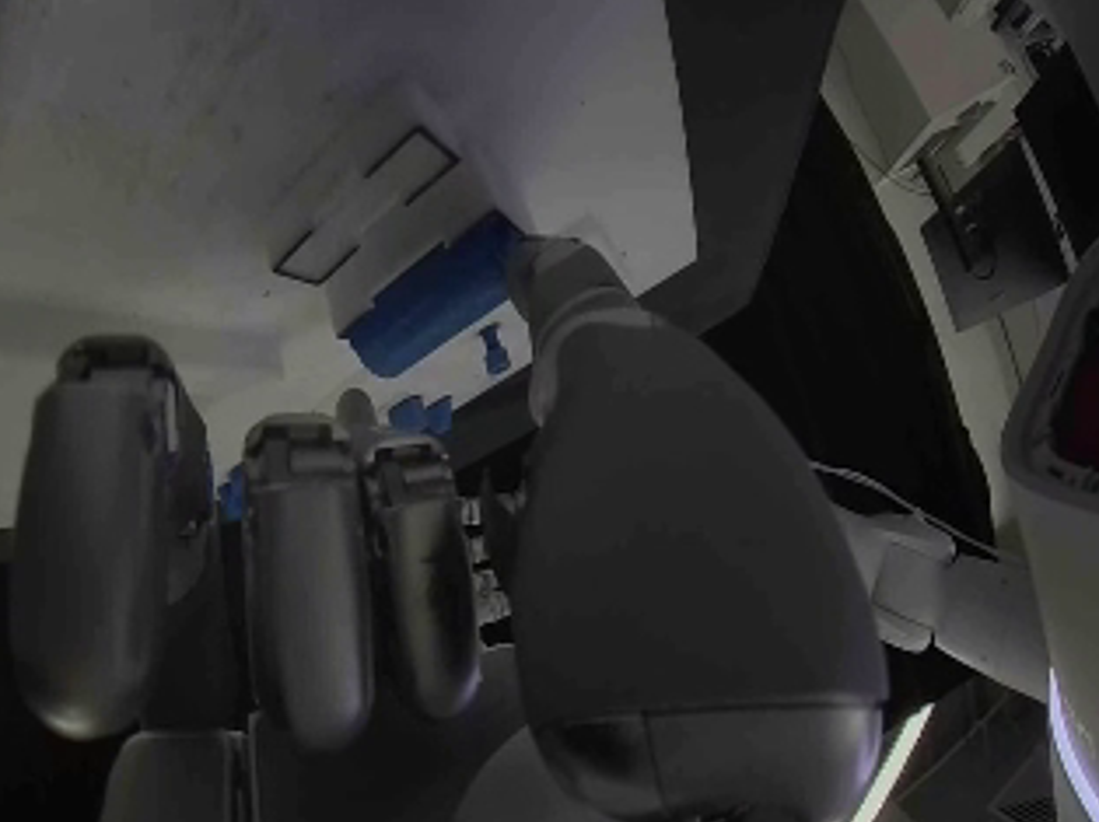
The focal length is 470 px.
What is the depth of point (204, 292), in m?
0.133
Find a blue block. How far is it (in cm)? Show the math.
Location: (456, 285)
Opposite edges: (357, 354), (521, 241)
Apparent span = √((521 - 357)² + (354 - 241)²) = 199 px
Real span ≈ 6.2 cm
Distance = focal length · real span / apparent span = 470 · 6.2 / 199 = 14.6 cm
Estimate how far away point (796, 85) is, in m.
0.173
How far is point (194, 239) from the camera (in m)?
0.113
